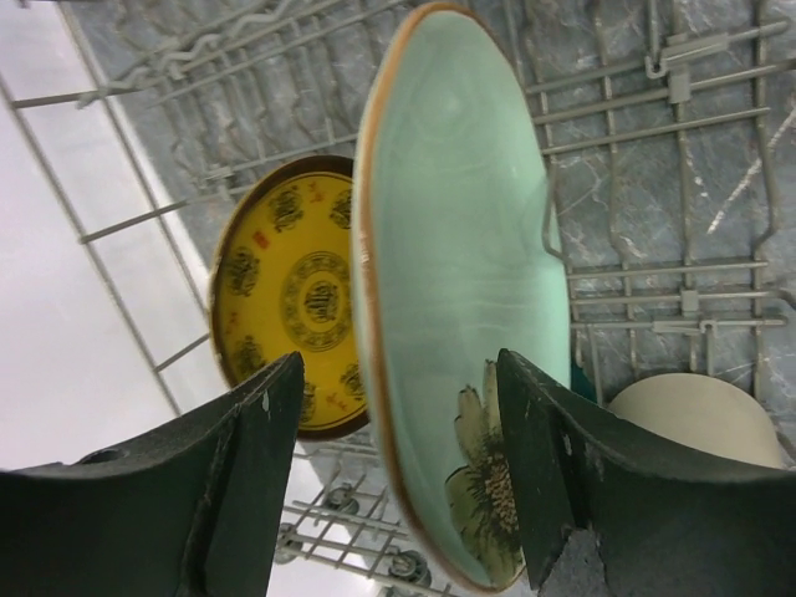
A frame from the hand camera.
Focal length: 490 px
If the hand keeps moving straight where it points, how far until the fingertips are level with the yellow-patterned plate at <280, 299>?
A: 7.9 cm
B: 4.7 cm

A

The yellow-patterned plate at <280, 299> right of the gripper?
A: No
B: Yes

A

